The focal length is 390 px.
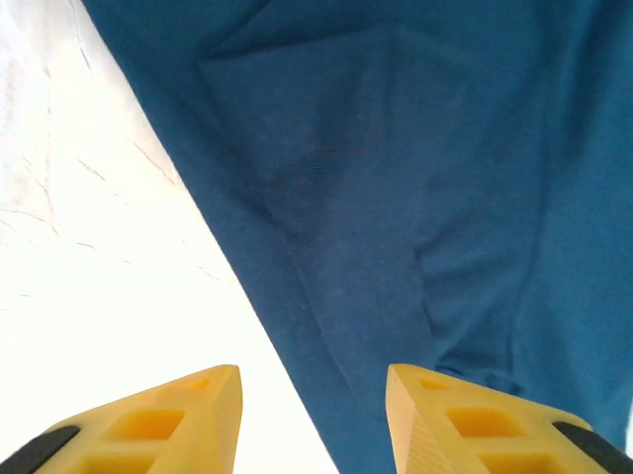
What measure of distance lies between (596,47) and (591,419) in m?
0.210

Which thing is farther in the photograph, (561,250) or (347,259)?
(561,250)

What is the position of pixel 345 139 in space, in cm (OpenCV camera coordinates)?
(1.3, -3.7, 14.7)

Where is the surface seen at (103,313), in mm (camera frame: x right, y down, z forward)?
(-83, 30, 155)

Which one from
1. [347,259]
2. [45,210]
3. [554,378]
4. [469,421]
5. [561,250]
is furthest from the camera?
[554,378]

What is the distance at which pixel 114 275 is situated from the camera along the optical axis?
0.150m

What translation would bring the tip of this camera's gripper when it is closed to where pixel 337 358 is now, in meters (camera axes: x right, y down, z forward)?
(0.012, 0.022, 0.092)

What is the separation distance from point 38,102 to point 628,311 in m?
0.288

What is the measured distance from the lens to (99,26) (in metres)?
0.117

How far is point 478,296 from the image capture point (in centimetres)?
18.7

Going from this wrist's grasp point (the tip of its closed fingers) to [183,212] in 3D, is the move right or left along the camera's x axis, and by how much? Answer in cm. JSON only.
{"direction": "left", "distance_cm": 4.9}

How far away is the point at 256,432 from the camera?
7.83 inches

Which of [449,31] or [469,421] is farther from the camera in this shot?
[449,31]

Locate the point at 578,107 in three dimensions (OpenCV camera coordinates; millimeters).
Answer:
(114, -56, 164)

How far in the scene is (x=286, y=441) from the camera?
0.206m

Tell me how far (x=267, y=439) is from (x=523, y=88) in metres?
0.207

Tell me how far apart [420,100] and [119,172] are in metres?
0.116

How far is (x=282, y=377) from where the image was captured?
189 millimetres

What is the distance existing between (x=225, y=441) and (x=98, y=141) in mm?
106

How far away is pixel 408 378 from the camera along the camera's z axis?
0.262 feet

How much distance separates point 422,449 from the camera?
66 mm

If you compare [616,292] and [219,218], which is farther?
[616,292]

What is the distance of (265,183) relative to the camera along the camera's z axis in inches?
5.76

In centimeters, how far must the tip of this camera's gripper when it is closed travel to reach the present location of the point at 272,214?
7.6

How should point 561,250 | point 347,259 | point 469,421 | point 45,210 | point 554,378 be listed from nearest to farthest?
point 469,421 → point 45,210 → point 347,259 → point 561,250 → point 554,378

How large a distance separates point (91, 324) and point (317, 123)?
0.120 m

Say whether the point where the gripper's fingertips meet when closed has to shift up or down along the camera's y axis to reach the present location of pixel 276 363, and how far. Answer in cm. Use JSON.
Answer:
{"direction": "down", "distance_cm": 2.5}
